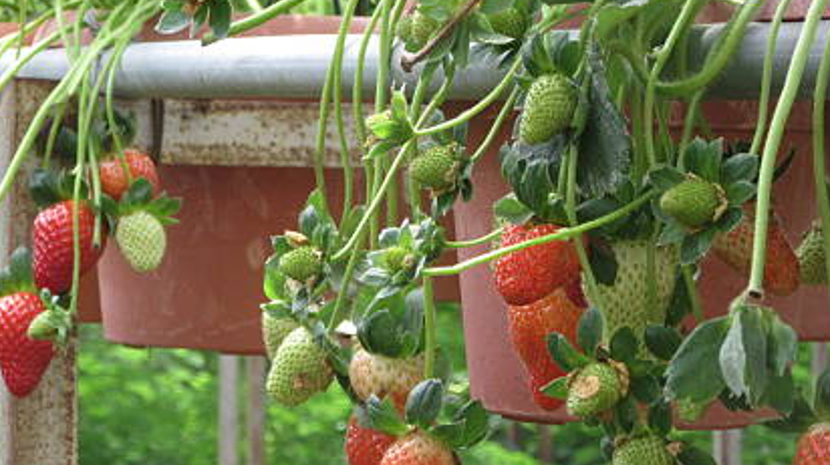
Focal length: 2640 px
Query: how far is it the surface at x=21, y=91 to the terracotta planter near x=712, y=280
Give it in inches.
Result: 12.8 in
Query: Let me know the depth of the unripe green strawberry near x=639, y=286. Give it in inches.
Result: 31.0 in
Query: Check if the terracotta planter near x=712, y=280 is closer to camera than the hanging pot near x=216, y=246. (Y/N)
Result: Y
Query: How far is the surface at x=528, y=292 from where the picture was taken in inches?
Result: 30.7 in
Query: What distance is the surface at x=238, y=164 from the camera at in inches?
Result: 43.8 in
